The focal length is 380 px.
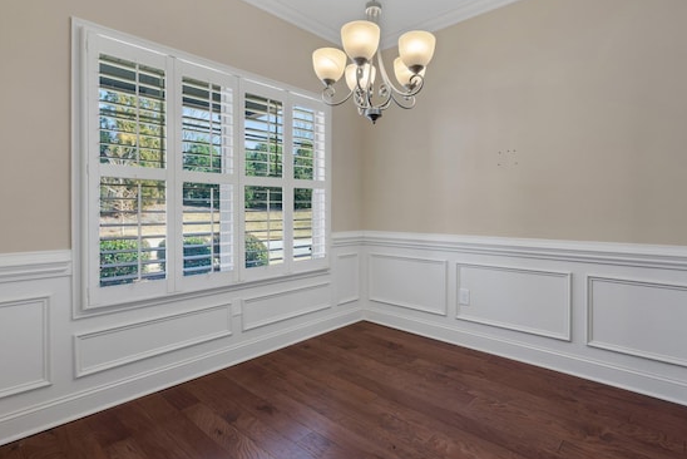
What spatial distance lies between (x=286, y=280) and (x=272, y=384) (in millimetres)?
930

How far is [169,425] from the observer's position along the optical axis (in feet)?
7.38

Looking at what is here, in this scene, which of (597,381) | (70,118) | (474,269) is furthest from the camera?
(474,269)

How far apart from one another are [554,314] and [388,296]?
62.0 inches

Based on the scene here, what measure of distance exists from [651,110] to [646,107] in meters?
0.04

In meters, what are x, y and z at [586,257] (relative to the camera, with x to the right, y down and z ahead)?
(1.76, 0.20, 2.68)

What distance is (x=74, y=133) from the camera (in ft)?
7.33

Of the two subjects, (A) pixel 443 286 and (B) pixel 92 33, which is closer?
(B) pixel 92 33

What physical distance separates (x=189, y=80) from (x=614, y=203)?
3.10 meters

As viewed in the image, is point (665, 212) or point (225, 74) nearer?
point (665, 212)

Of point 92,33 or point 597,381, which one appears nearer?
point 92,33

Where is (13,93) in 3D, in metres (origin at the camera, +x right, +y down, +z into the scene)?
(-1.76, -0.73, 2.06)

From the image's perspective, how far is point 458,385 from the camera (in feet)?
8.74

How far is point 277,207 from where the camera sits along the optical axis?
3233mm

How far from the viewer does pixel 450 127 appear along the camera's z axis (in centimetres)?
336

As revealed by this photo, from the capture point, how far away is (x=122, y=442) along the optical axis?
211cm

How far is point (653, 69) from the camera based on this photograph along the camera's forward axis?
7.74 feet

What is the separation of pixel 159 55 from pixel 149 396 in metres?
2.25

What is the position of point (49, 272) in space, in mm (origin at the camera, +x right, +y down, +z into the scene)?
(-1656, 241, 2205)

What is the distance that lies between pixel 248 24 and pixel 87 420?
2.97m

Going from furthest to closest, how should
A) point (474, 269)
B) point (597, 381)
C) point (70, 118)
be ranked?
point (474, 269) → point (597, 381) → point (70, 118)

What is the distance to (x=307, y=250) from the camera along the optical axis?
3510 millimetres

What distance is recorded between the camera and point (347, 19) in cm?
343
